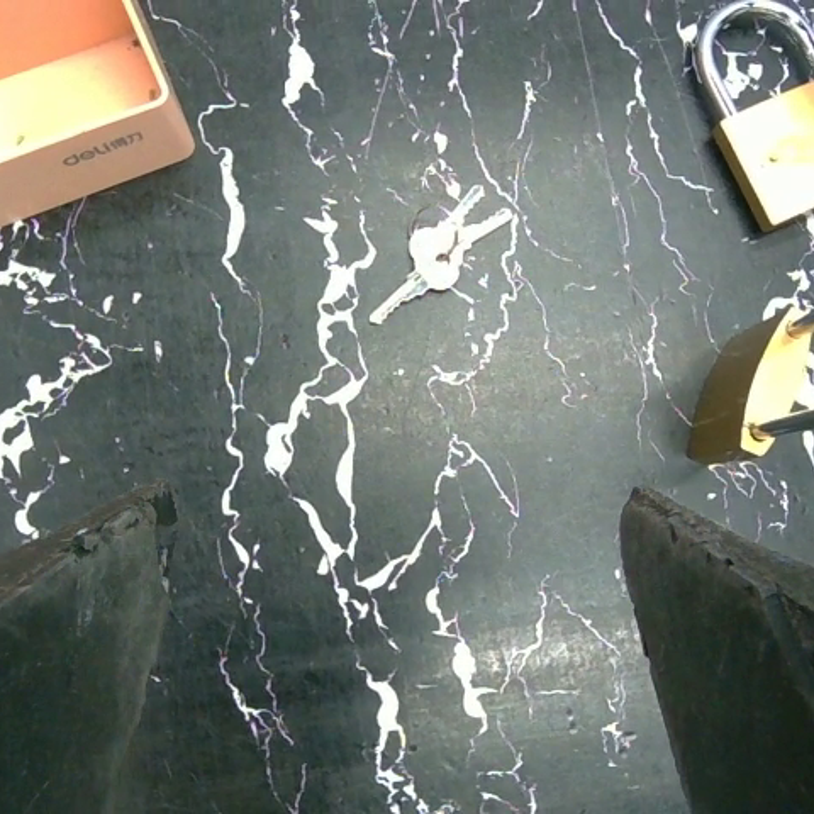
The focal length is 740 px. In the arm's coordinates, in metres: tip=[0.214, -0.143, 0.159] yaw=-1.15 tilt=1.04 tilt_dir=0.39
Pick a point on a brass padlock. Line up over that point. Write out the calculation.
Brass padlock: pixel (755, 380)
Spot straight below the gripper: (383, 517)
Offset right in the image ≈ 0.130 m
Offset up in the image ≈ 0.047 m
Image right, in the arm's axes = (cos(yaw), sin(yaw)) = (cos(-1.15), sin(-1.15)) = (0.408, -0.913)
Image up, in the arm's axes = (-sin(yaw), cos(yaw)) = (0.913, 0.408)
Move = offset right × image right + offset up × image up = 0.130 × (0.408, -0.913) + 0.047 × (0.913, 0.408) = (0.096, -0.100) m
New position = tip + move = (0.214, -0.143) + (0.096, -0.100) = (0.310, -0.243) m
Length of the move = √(0.096² + (-0.100)²) = 0.139 m
Already lined up (within 0.02 m)? 0.139 ≥ 0.02, so no
